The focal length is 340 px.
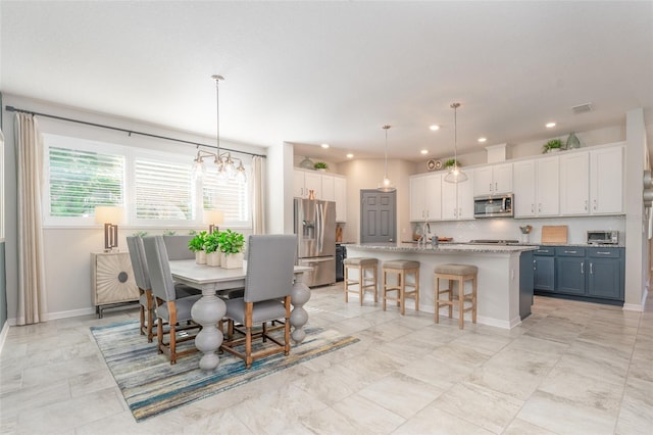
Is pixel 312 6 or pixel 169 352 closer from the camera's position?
pixel 312 6

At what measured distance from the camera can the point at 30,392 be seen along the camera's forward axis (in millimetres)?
2334

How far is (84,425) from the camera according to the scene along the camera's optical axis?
195 cm

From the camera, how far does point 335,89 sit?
3.78 metres

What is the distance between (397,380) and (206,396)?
4.42 feet

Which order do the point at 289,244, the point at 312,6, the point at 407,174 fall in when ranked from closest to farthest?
the point at 312,6, the point at 289,244, the point at 407,174

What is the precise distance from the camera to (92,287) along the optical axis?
14.3 ft

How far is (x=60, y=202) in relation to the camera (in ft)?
14.2

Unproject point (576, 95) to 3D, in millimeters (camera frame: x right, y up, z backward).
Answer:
(2967, 1444, -3971)

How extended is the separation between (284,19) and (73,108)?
11.4ft

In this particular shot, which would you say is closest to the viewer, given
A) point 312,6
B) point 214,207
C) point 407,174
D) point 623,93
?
point 312,6

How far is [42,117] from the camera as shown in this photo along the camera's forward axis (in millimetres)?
4176

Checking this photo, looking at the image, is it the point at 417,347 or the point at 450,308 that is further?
the point at 450,308

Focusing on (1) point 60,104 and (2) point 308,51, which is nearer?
(2) point 308,51

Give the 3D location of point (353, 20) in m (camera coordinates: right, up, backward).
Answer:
(0.20, 1.48, -2.53)

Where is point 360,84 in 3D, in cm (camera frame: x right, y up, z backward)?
(37, 145, -365)

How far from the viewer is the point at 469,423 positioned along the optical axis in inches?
76.2

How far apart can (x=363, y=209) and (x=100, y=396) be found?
235 inches

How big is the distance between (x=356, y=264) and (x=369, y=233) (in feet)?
8.87

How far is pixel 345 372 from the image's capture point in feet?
8.60

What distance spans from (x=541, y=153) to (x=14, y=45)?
23.6ft

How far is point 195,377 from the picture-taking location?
100.0 inches

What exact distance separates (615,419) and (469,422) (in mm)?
877
